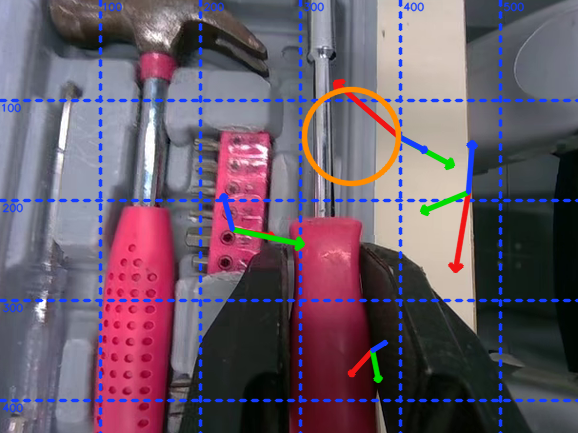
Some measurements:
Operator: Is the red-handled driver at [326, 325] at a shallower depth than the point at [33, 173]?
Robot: yes
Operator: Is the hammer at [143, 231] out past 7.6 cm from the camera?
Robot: yes
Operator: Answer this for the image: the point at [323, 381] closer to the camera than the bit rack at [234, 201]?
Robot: yes
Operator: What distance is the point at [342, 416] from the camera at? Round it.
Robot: roughly 7 cm
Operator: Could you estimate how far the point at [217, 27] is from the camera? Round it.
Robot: roughly 13 cm
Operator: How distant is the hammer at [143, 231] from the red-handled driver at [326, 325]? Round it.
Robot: roughly 7 cm
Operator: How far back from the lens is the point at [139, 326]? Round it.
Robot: roughly 11 cm
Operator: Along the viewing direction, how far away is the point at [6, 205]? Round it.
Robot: roughly 12 cm
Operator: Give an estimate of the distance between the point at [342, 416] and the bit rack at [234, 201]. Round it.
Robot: roughly 7 cm
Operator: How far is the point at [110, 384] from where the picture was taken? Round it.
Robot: roughly 11 cm
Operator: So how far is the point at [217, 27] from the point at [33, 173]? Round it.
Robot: roughly 8 cm
